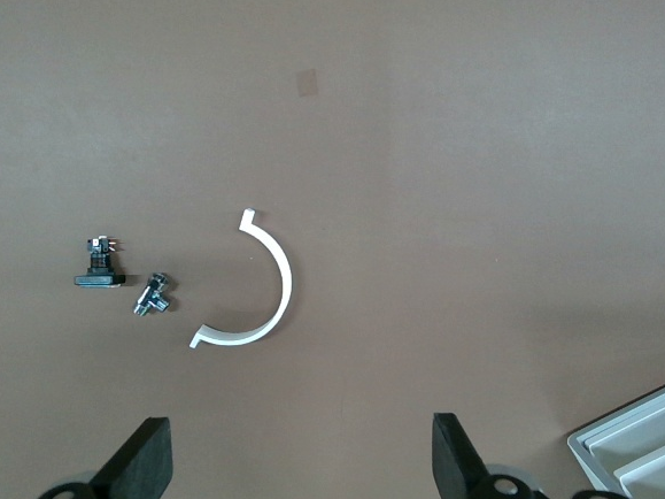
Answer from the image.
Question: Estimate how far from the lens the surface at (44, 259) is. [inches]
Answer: ~23.0 in

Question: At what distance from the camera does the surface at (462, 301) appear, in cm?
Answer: ~55.9 cm

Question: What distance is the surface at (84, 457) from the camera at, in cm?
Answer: ~62.8 cm

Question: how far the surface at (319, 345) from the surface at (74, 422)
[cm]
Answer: ~37.2 cm

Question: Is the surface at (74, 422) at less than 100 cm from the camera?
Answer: yes

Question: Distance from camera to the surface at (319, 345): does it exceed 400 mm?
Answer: yes

